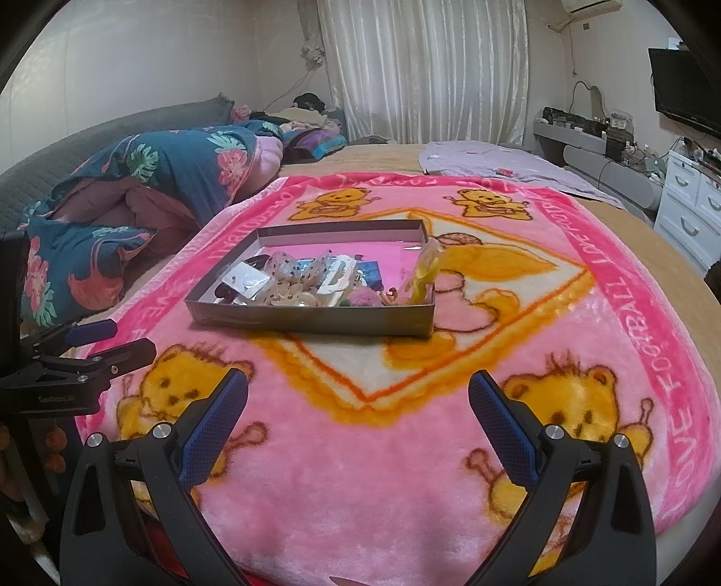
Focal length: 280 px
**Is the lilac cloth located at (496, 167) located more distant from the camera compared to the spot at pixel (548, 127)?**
No.

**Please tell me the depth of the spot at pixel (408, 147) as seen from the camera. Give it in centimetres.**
The spot at pixel (408, 147) sits 139.6 cm from the camera.

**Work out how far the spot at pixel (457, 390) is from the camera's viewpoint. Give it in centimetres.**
In camera coordinates, the spot at pixel (457, 390) has a depth of 21.4 cm.

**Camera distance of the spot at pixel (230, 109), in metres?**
From the lens, the spot at pixel (230, 109) is about 1.656 m away.

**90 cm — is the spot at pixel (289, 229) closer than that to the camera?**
Yes.

